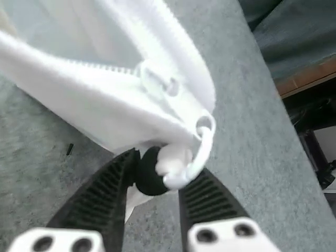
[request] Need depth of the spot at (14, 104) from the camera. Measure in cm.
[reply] 23.0 centimeters
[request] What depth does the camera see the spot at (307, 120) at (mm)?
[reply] 1310 millimeters
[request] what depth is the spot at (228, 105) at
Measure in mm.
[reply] 361 millimeters
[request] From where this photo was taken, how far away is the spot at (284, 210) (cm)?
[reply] 35.5 centimeters
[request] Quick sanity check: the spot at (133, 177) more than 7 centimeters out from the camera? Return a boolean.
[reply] true
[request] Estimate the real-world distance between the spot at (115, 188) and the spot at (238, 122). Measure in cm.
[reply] 29.4 centimeters
